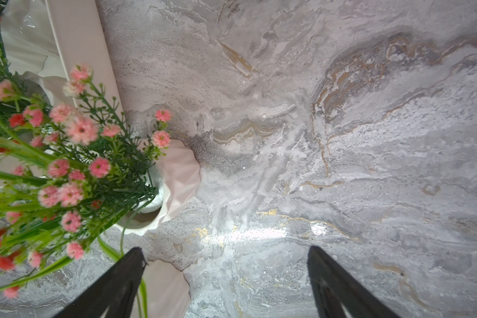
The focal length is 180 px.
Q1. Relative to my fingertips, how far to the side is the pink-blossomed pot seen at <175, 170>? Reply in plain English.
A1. That's 48 millimeters to the left.

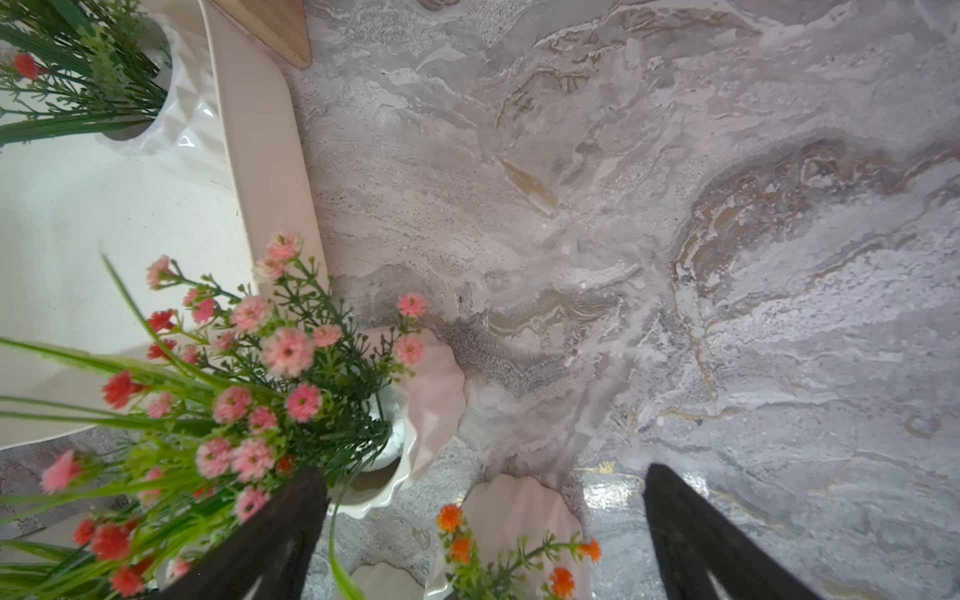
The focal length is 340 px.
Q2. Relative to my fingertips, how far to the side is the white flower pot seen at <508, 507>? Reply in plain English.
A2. That's 15 millimeters to the right.

